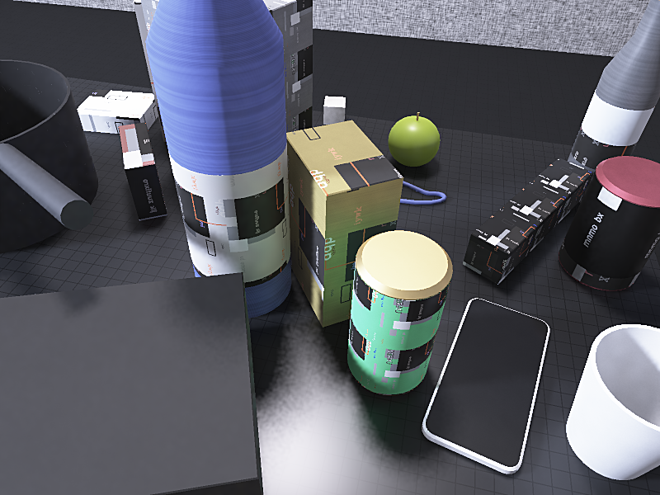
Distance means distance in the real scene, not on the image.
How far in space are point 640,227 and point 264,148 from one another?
1.066ft

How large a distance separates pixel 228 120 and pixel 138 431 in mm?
198

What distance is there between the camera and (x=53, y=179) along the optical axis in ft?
1.267

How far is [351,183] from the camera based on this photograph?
37.2 cm

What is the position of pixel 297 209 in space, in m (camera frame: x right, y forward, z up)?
(-0.027, 0.439, 0.032)

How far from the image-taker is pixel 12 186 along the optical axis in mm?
483

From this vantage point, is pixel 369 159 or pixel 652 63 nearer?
pixel 369 159

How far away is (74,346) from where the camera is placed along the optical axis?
353mm

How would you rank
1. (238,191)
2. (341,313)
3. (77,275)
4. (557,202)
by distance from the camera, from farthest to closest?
1. (557,202)
2. (77,275)
3. (341,313)
4. (238,191)

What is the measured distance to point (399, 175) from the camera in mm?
381

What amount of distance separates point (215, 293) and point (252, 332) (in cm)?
7.7

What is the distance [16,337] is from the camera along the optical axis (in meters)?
0.357

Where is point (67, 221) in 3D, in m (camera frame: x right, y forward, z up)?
(-0.178, 0.353, 0.018)

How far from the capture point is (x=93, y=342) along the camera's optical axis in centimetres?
35.6

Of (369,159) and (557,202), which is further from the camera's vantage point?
(557,202)

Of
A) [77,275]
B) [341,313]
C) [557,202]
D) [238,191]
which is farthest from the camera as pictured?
[557,202]

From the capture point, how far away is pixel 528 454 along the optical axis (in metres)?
0.381

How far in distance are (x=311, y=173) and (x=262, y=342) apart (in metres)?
0.158

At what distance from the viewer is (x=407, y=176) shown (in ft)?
2.078

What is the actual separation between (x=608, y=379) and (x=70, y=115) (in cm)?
53.8

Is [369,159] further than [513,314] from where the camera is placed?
No

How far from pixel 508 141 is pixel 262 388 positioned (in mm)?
482

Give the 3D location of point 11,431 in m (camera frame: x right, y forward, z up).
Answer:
(-0.188, 0.308, -0.108)
